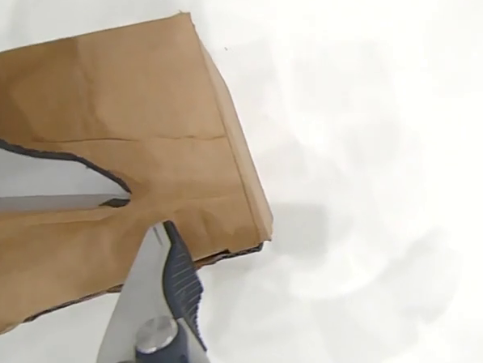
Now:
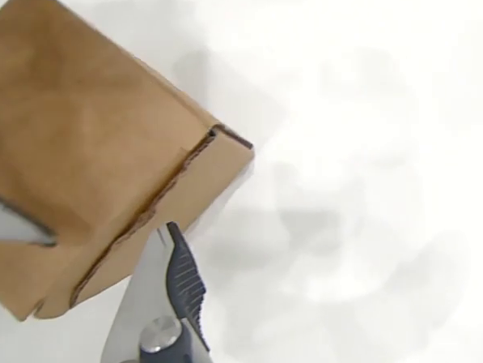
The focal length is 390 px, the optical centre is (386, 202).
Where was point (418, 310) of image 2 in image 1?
[413, 304]
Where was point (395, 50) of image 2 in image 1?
[380, 40]
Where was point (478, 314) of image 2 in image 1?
[473, 305]
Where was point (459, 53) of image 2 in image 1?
[444, 42]
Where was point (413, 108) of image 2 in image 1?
[400, 99]
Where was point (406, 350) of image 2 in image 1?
[403, 345]
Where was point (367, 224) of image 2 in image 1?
[358, 220]
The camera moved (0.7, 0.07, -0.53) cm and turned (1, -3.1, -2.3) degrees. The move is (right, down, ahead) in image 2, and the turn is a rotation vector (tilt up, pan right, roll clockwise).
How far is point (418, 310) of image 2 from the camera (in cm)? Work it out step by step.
In image 1: (413, 304)
Lens distortion: small
Corrected for the turn = (413, 304) rotated by (-1, 3.1, 2.3) degrees = (430, 313)
Shift in x = 430 - 418 = 12 px
Pixels from centre = 430 - 386 = 44 px
Depth = (focal length × move right - pixels from centre × move ahead) / shift = (390 × 0.7 - 44 × (-0.53)) / 12 = (273 - (-23.32)) / 12 = 296.32 / 12 = 24.7 cm
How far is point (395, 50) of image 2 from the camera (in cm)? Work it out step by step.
In image 1: (380, 40)
Lens distortion: small
Corrected for the turn = (380, 40) rotated by (-1, 3.1, 2.3) degrees = (407, 48)
Shift in x = 407 - 395 = 12 px
Pixels from centre = 407 - 386 = 21 px
Depth = (focal length × move right - pixels from centre × move ahead) / shift = (390 × 0.7 - 21 × (-0.53)) / 12 = (273 - (-11.13)) / 12 = 284.13 / 12 = 23.7 cm
